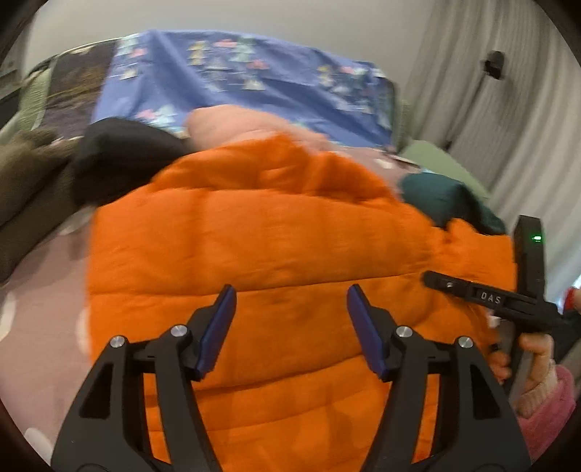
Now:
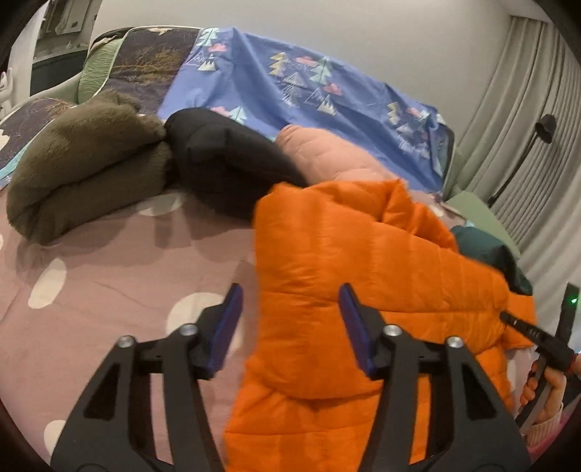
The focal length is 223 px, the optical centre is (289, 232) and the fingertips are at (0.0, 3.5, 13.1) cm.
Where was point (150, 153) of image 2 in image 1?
[59, 177]
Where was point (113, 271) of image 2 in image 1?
[43, 290]
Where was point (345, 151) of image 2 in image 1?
[238, 119]
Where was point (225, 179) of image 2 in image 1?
[117, 181]
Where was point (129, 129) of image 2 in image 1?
[29, 164]
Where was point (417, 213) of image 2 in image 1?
[320, 164]
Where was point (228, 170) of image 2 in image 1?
[117, 172]
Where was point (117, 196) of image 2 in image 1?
[38, 226]
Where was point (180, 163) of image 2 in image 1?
[75, 178]
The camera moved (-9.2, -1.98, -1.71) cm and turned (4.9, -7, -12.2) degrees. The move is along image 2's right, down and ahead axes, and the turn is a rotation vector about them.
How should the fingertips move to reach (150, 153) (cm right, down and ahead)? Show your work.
Match in image 1: (59, 177)
Lens distortion: too large to triangulate
Estimated depth ~ 21.5 cm
Right of the camera ~ -16.5 cm
Down from the camera ~ -9.3 cm
From the fingertips = (right, down, depth) - fingertips = (-16.5, -9.3, 21.5) - (0.0, 3.5, 13.1) = (-16.5, -12.8, 8.4) cm
Between the fingers? no
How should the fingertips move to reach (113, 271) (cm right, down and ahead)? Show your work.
Match in image 1: (43, 290)
Lens distortion: too large to triangulate
Estimated depth ~ 16.4 cm
Right of the camera ~ -17.2 cm
Down from the camera ~ 3.8 cm
From the fingertips = (right, down, depth) - fingertips = (-17.2, 3.8, 16.4) - (0.0, 3.5, 13.1) = (-17.2, 0.3, 3.3) cm
Between the fingers? no
